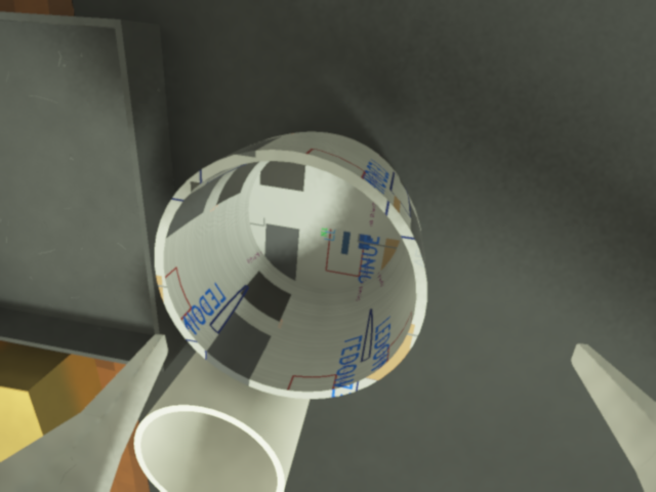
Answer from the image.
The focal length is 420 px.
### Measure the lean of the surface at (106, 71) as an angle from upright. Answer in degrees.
90

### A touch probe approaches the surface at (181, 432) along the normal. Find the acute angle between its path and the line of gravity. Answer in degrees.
89

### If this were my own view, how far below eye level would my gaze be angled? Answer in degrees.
64

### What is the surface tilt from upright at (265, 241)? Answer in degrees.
90

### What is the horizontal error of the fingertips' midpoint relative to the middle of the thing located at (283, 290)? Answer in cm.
4

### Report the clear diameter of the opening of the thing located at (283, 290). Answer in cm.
10

